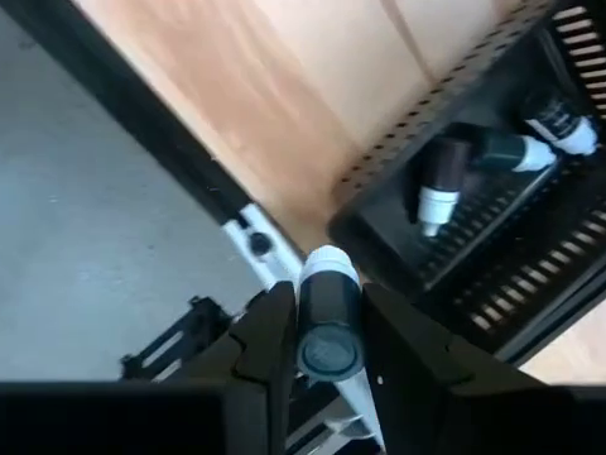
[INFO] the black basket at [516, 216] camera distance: 22.3 centimeters
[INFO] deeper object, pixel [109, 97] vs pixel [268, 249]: pixel [268, 249]
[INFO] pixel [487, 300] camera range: 20.7 centimeters
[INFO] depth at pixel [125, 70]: 16.2 centimeters
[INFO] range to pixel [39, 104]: 54.5 centimeters
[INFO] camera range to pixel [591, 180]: 20.7 centimeters
